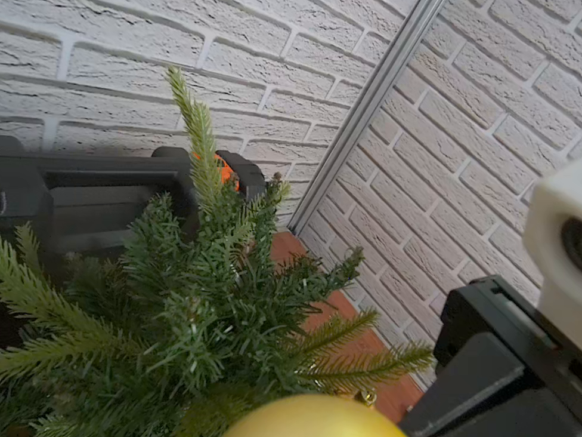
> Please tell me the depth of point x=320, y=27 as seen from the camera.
66.9 cm
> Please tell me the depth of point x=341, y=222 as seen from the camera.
98.0 cm
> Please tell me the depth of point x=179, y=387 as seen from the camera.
20.8 cm
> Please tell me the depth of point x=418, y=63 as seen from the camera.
83.2 cm
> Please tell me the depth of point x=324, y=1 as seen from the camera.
63.8 cm
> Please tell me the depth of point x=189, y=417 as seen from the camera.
19.5 cm
